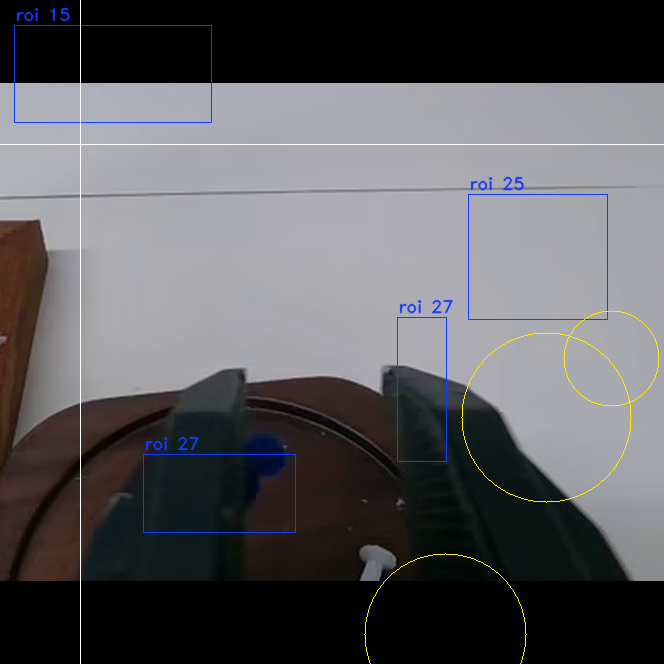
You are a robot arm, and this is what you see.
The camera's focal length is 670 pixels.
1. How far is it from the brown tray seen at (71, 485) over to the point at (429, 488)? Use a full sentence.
The real-world distance between the brown tray seen at (71, 485) and the point at (429, 488) is approximately 7.9 centimeters.
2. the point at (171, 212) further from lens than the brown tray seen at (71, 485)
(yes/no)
yes
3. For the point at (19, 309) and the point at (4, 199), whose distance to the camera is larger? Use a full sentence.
In terms of distance to the camera, between the point at (19, 309) and the point at (4, 199) the larger belongs to the point at (4, 199).
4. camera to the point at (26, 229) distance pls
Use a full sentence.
The depth of the point at (26, 229) is 16.6 centimeters.
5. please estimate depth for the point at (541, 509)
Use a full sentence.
The point at (541, 509) appears at a camera distance of 6.7 centimeters.
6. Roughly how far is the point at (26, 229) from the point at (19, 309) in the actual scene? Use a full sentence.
A string stretched from the point at (26, 229) to the point at (19, 309) would measure 2.9 centimeters.
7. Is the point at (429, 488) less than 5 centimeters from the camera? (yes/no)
no
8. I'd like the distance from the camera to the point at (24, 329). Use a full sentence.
The estimated depth of the point at (24, 329) from the camera is 15.0 centimeters.
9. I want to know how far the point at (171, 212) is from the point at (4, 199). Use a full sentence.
As the crow flies, the point at (171, 212) to the point at (4, 199) is 4.8 centimeters.
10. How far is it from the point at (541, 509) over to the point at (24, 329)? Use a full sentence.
A straight line from the point at (541, 509) to the point at (24, 329) would be 12.6 centimeters long.
